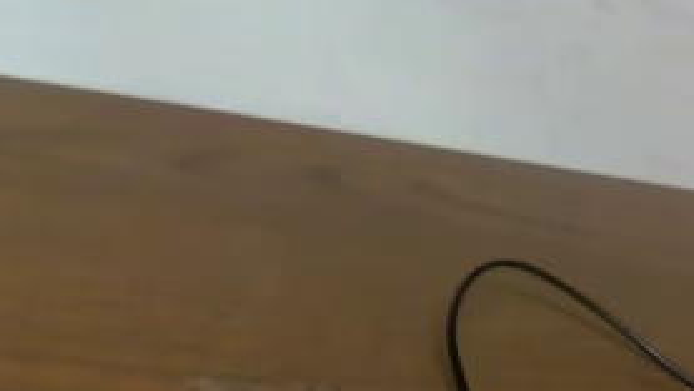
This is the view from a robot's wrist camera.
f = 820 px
Input: Need the closer of the spot at [244, 359] and the spot at [301, 6] to the camera. Answer in a sentence.
Output: The closer one is the spot at [244, 359].
Input: Determine whether the spot at [670, 21] is positioned at a distance of less than 33 centimetres from the camera.
Output: No.
Input: Order the spot at [51, 91] and the spot at [352, 269] by distance to the camera: which is closest? Answer in a sentence.
Output: It's the spot at [352, 269].
Input: Give me the range from the camera to the spot at [692, 234]. Answer in a sentence.
Output: It's about 62.4 centimetres away.
Input: Depth to the spot at [159, 124], please. Tell me briefly.
Output: About 57.3 centimetres.
Input: What is the true 3D distance from the spot at [670, 21] to the spot at [352, 269]? Answer in a sentence.
Output: They're about 33.3 centimetres apart.
